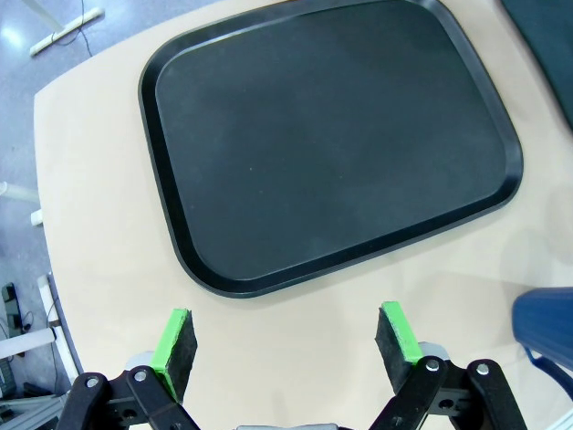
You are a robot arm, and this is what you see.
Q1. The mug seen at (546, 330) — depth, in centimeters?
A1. 20.7 centimeters

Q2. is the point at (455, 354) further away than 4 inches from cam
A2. yep

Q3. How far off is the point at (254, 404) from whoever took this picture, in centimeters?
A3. 26.6 centimeters

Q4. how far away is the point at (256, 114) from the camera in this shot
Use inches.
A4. 11.4 inches

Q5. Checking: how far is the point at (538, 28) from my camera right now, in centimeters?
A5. 29.8 centimeters

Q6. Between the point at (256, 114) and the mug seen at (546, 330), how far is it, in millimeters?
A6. 323 millimeters

